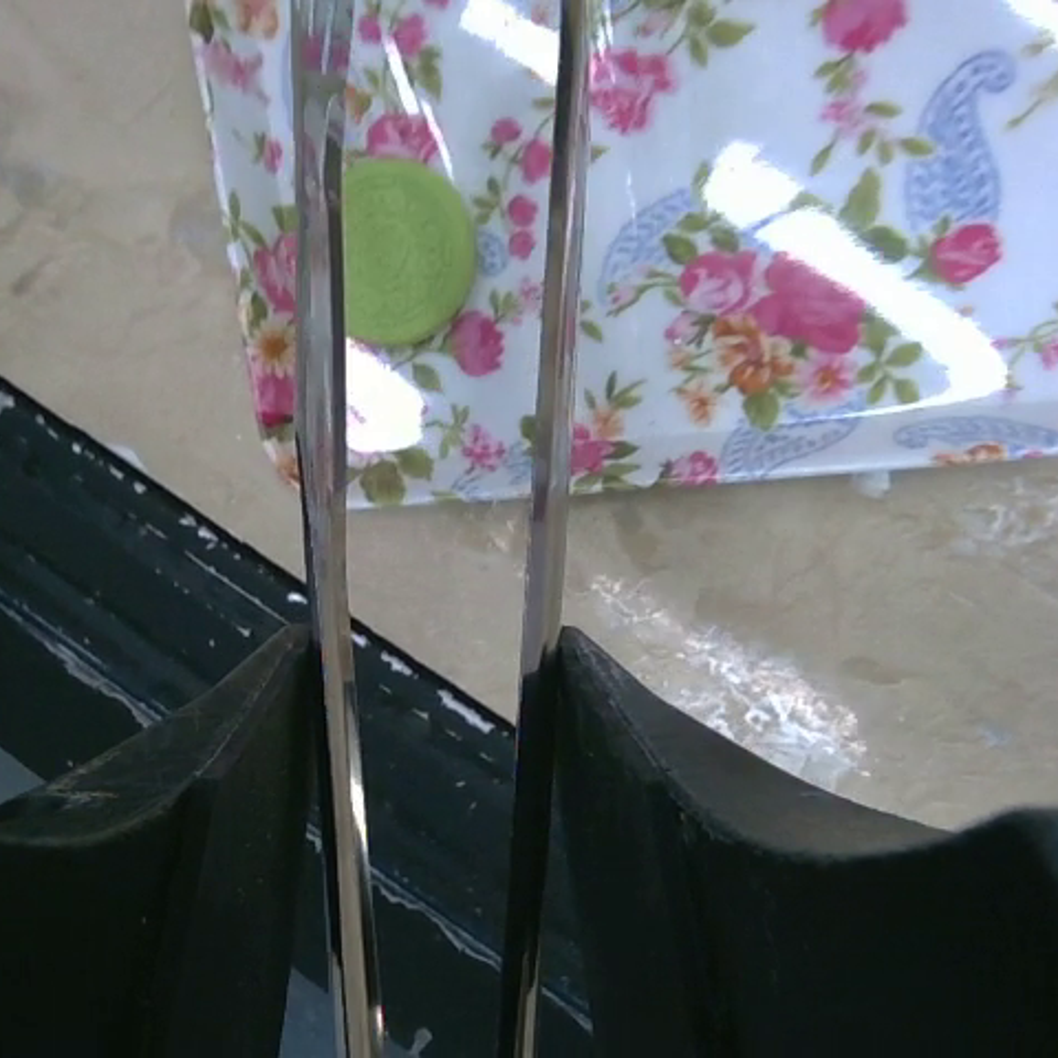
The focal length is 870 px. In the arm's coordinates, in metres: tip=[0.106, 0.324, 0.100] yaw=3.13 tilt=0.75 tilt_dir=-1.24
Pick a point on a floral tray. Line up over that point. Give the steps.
Floral tray: at (858, 203)
Going straight down, the gripper lands at: (532, 556)
Error right in the image: about 0.072 m
Error up in the image: about 0.084 m
Image right, in the arm's axes = (cos(yaw), sin(yaw)) = (cos(3.13), sin(3.13)) = (-1.000, 0.012)
Image up, in the arm's axes = (-sin(yaw), cos(yaw)) = (-0.012, -1.000)
Move = error right * image right + error up * image up = 0.072 * (-1.000, 0.012) + 0.084 * (-0.012, -1.000) = (-0.073, -0.083) m
Target = tip + move = (0.106, 0.324) + (-0.073, -0.083) = (0.033, 0.241) m
Distance to move = sqrt((-0.073)^2 + (-0.083)^2) = 0.111 m
Already lined up (within 0.02 m)? 0.111 >= 0.02, so no
